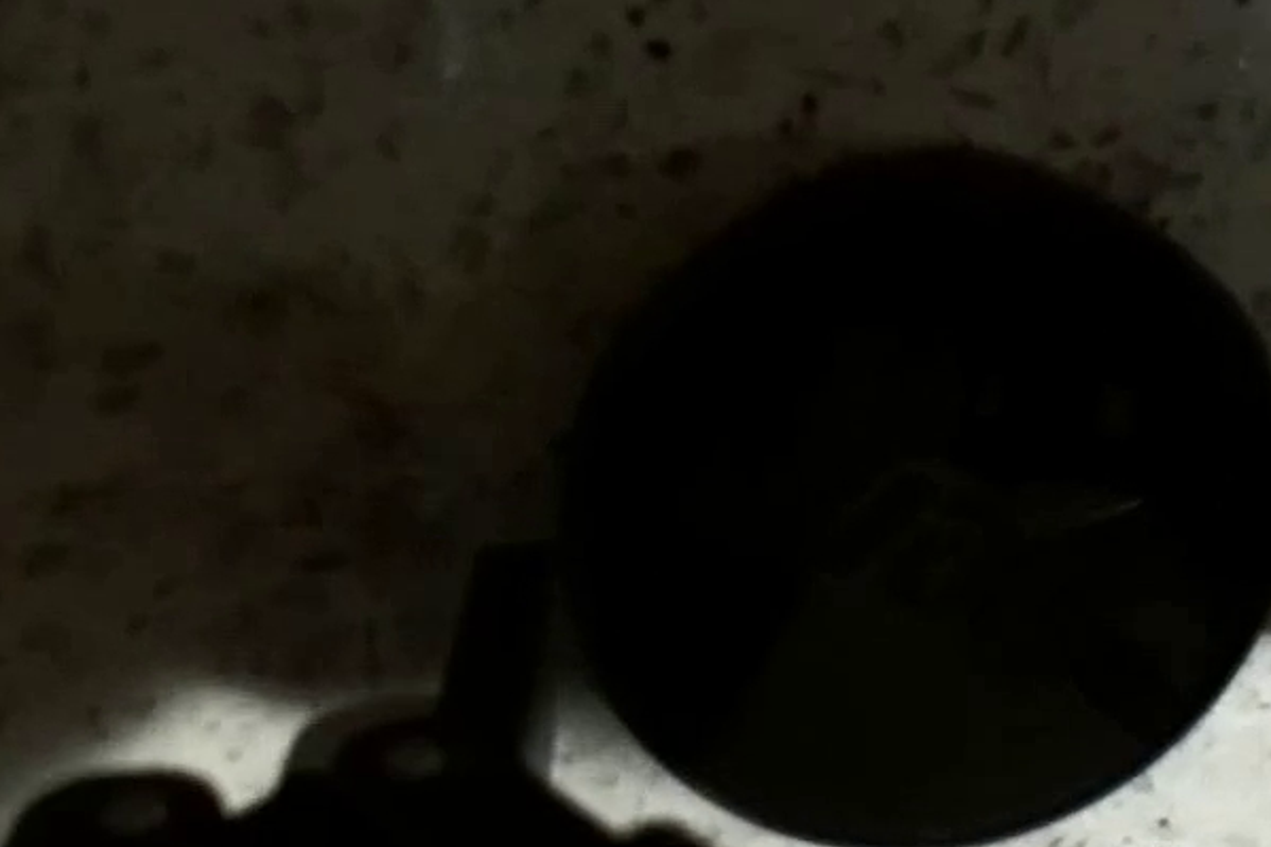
> Tell me how wide the black lid is.
Approx. 75 millimetres
> Estimate depth: the black lid.
Approx. 157 millimetres
